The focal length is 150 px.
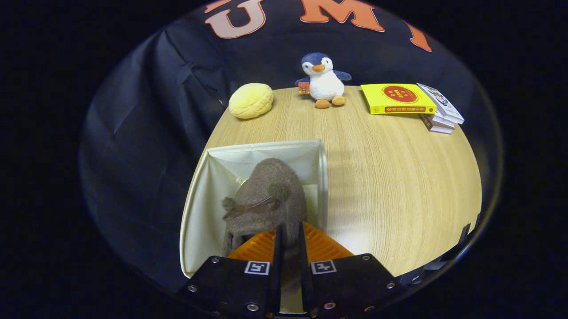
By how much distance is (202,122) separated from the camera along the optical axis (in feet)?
2.65

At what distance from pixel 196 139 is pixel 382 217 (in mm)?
1039

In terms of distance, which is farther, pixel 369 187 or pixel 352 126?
pixel 352 126

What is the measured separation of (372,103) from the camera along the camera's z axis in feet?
1.20

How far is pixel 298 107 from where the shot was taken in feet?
1.56

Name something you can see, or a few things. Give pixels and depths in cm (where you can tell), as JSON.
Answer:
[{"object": "yellow book", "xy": [396, 99], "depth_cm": 33.0}, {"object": "round yellow plush bun", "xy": [251, 101], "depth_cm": 41.2}, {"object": "storage box", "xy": [199, 208], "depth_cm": 19.8}, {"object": "grey-brown fuzzy shoe", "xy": [270, 195]}, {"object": "plush penguin", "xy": [323, 79], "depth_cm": 37.5}, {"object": "light wood-grain table", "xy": [390, 186], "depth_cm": 27.6}]

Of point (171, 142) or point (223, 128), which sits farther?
point (171, 142)

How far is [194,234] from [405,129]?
0.61 m

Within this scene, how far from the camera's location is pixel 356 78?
0.51 metres

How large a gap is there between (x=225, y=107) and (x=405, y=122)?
3.288ft

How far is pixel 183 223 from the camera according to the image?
0.16m

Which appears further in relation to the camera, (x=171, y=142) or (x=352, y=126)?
(x=171, y=142)

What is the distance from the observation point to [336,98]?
1.347ft

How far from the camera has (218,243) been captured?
0.22 meters

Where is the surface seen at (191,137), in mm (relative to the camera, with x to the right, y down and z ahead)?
(-631, -210, 777)

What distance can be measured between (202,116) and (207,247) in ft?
2.96

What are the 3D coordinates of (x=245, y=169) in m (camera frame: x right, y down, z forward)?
(-0.081, 0.009, 0.266)

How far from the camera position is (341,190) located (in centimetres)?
30.3
